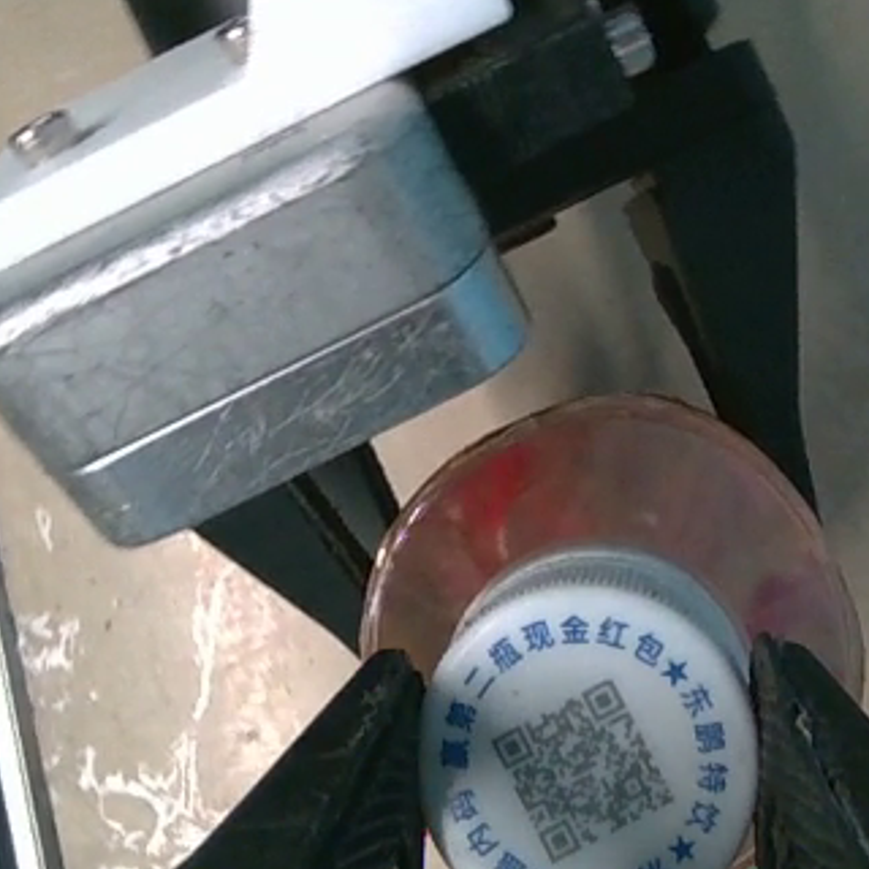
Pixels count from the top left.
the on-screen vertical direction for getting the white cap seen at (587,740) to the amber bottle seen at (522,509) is up
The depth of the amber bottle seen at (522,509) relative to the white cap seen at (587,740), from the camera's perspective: farther.
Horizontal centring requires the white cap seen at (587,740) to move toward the left.
